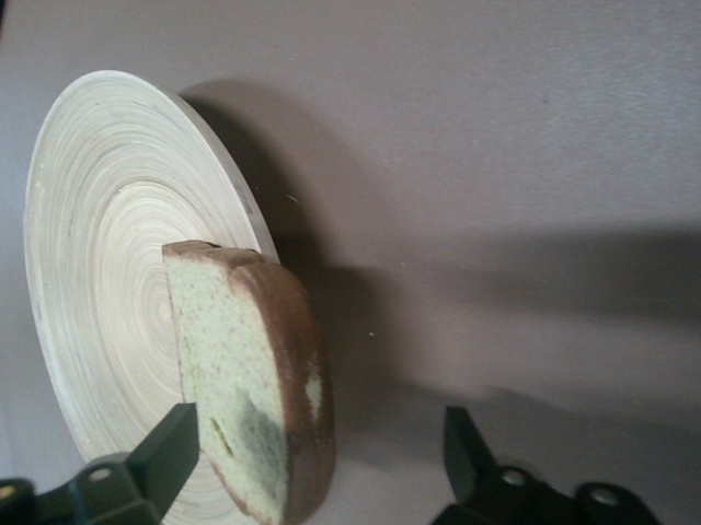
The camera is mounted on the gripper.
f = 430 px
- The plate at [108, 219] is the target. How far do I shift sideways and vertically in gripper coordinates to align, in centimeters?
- You'd move 16.2 cm left and 7.5 cm up.
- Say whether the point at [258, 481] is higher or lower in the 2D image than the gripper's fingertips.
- In the 2D image, the point at [258, 481] appears lower than the gripper's fingertips.
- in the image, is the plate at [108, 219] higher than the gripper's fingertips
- Yes.
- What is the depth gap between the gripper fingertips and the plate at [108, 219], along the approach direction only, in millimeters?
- Close to 147 mm.
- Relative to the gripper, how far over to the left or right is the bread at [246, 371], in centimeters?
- Should be 2.7 cm left.
